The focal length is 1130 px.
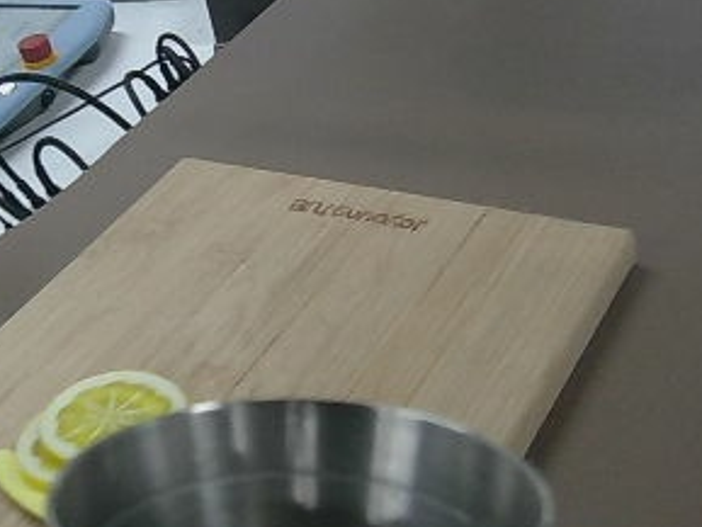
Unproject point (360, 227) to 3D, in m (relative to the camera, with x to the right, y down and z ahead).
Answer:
(0.004, -0.017, 0.521)

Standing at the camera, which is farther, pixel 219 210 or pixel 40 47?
pixel 40 47

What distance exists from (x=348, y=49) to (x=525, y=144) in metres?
0.17

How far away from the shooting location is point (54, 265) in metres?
0.55

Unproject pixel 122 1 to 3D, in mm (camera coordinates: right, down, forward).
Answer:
(-227, -263, 1109)

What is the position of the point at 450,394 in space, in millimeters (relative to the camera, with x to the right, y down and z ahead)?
(36, 48, 426)

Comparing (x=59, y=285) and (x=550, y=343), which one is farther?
(x=59, y=285)

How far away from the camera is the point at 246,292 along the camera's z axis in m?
0.49

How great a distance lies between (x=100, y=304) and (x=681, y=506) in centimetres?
25.4

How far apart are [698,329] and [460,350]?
93mm

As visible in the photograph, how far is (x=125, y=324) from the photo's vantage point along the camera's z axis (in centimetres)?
48.7

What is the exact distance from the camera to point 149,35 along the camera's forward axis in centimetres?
103.0

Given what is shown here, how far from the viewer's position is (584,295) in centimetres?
46.2

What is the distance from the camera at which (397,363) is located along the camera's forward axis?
44.3cm

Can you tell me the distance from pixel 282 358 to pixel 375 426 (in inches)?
12.90

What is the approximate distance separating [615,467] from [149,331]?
0.20 metres

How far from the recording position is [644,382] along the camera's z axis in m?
0.44

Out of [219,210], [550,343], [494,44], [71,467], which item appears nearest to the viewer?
[71,467]

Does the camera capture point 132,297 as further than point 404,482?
Yes

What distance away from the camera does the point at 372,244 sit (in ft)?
1.67

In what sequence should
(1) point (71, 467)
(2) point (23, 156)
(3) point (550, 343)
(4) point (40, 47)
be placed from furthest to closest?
(4) point (40, 47)
(2) point (23, 156)
(3) point (550, 343)
(1) point (71, 467)

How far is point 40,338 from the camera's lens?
19.16 inches

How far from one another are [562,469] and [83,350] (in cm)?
20.2
